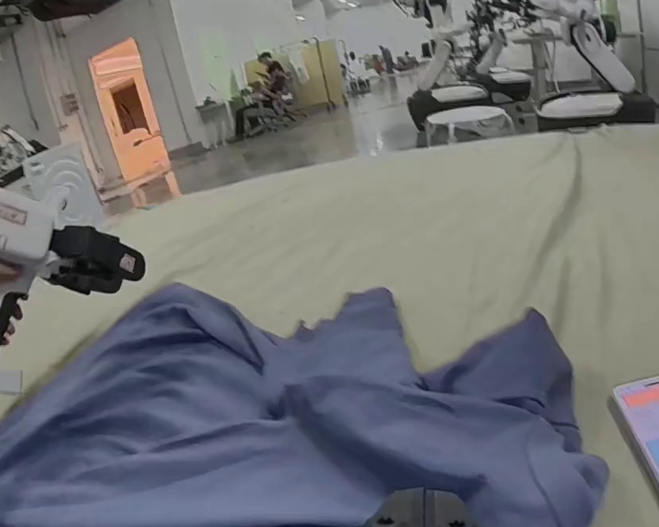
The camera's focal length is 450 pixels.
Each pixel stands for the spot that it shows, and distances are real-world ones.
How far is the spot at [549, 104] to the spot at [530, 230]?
2.29 m
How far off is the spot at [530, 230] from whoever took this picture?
0.52 m
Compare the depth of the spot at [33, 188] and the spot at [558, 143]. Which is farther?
the spot at [33, 188]
